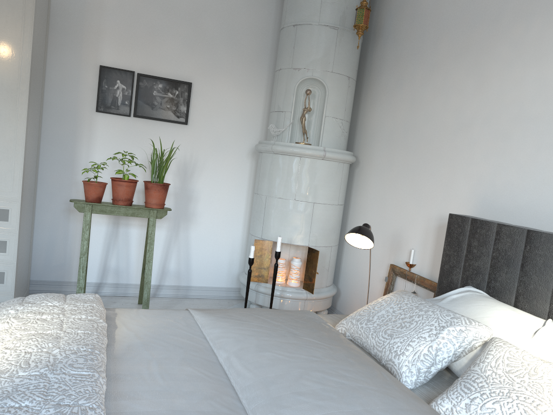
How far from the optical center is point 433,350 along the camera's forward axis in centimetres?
155

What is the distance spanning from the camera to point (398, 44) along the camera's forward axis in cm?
337

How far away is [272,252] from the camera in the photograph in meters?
3.68

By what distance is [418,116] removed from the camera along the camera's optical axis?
3075mm

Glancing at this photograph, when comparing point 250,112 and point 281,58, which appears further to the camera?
point 250,112

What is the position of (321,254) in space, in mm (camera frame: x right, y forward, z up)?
(330, 3508, -282)

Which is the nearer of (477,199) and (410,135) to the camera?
(477,199)

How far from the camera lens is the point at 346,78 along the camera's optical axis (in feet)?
11.3

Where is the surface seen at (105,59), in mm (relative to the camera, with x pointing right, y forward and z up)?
(-1273, 3566, 1170)

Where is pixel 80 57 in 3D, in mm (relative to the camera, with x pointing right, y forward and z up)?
(-1436, 3512, 1164)

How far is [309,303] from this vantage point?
11.5 ft

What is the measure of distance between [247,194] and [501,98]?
219 cm

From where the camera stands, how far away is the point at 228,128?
12.9 feet

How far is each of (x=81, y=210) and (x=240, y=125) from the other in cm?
145

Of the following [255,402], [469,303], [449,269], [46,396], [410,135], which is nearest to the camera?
[46,396]

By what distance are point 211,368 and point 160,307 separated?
230cm

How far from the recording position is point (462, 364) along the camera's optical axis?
5.19ft

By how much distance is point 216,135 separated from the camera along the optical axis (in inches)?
154

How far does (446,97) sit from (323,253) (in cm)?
137

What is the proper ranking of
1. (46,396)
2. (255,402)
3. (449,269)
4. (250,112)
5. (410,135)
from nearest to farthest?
1. (46,396)
2. (255,402)
3. (449,269)
4. (410,135)
5. (250,112)

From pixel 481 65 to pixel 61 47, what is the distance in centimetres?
283

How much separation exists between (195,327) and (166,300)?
2120 millimetres
